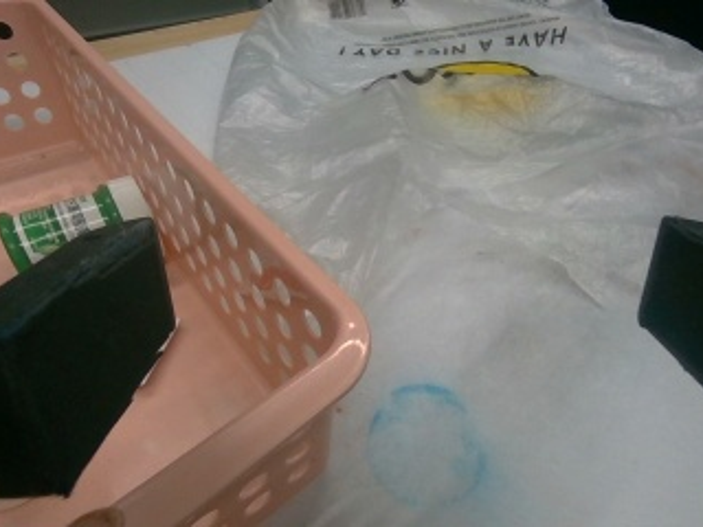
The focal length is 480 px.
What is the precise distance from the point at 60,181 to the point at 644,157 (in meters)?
0.38

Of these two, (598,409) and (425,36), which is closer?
(598,409)

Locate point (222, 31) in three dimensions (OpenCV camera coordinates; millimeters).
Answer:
(-126, -230, 480)

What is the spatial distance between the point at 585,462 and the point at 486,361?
55 mm

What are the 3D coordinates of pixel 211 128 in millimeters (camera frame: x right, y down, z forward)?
(-95, -93, 333)

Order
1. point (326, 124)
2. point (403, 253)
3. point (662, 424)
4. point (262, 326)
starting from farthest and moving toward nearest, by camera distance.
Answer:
point (326, 124)
point (403, 253)
point (662, 424)
point (262, 326)

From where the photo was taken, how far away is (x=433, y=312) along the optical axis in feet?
0.74

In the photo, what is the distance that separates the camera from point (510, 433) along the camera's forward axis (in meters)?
0.19

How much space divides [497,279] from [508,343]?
0.130ft

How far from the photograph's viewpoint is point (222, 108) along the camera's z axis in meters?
0.35

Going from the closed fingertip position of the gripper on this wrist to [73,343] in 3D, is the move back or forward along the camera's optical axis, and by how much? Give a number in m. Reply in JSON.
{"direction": "back", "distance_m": 0.044}

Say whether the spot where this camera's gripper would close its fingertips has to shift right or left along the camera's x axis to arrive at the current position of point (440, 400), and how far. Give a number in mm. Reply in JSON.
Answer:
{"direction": "right", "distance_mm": 25}

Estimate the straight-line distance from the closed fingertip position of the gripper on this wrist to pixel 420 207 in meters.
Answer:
0.18

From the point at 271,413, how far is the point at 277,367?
74 millimetres

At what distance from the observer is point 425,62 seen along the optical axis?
0.39m

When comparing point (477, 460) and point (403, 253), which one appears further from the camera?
point (403, 253)

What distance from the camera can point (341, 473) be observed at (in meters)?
0.17

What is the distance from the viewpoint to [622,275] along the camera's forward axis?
0.25 meters

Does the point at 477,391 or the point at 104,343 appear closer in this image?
the point at 104,343

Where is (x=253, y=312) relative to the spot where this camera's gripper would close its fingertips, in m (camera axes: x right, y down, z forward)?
(-0.046, 0.022, 0.064)

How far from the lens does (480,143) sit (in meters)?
0.33

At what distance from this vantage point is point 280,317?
152 millimetres

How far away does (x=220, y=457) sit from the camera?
9.5 cm

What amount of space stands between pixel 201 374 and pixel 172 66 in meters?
0.30

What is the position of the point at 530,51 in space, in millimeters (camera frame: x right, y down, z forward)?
(158, -187, 409)

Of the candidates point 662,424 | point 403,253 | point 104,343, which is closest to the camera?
point 104,343

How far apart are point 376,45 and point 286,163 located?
5.59 inches
